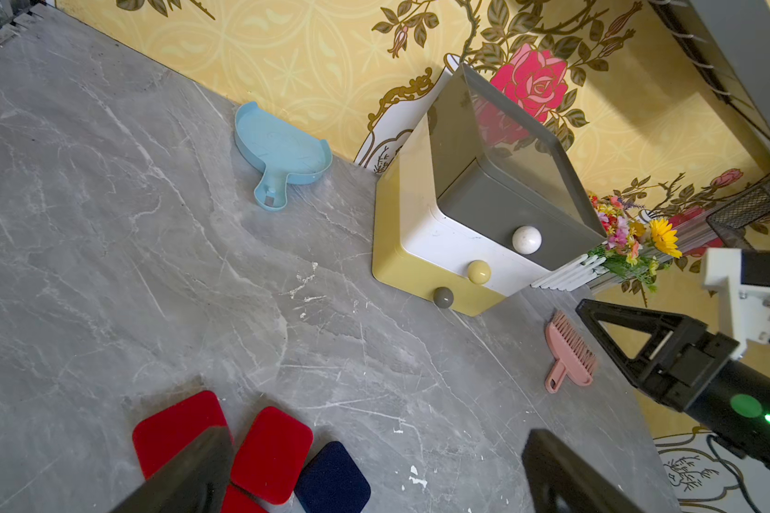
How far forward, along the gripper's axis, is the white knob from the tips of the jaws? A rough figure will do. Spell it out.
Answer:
Twenty-five centimetres
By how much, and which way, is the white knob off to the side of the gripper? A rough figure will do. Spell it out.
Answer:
Sixteen centimetres right
